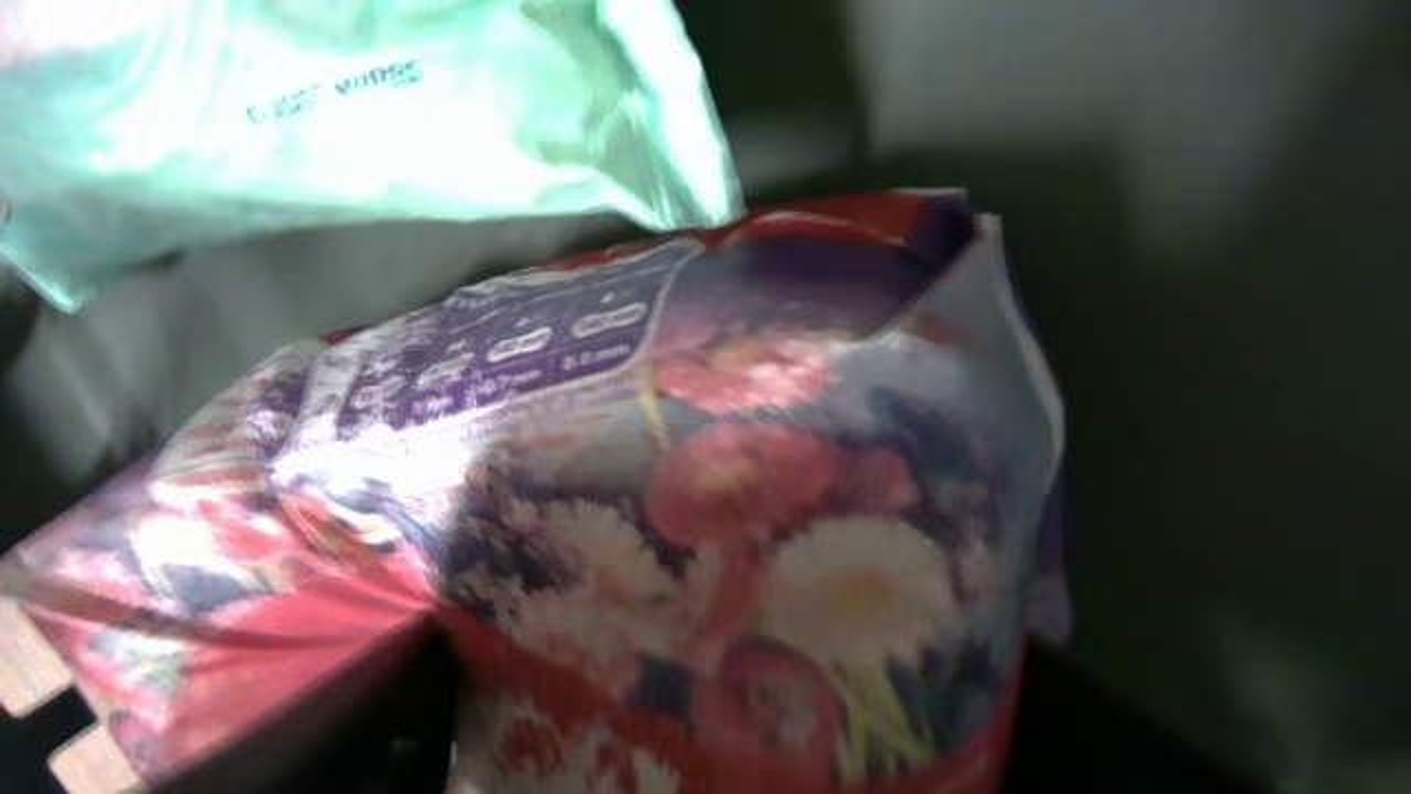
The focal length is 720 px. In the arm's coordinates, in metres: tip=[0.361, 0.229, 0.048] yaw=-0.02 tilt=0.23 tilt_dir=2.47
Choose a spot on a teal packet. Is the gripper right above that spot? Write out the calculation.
Teal packet: pixel (217, 120)
Going straight down, the gripper lands at: (735, 554)
Error right in the picture ≈ -0.053 m
Error up in the picture ≈ 0.067 m
Picture right, in the arm's axes = (cos(yaw), sin(yaw)) = (cos(-0.02), sin(-0.02)) = (1.000, -0.020)
Picture up, in the arm's axes = (-sin(yaw), cos(yaw)) = (0.020, 1.000)
Move = error right * picture right + error up * picture up = -0.053 * (1.000, -0.020) + 0.067 * (0.020, 1.000) = (-0.052, 0.068) m
New position = tip + move = (0.361, 0.229) + (-0.052, 0.068) = (0.309, 0.297) m
Length of the move = sqrt((-0.052)^2 + 0.068^2) = 0.086 m
Lined up (within 0.02 m)? 0.086 >= 0.02, so no
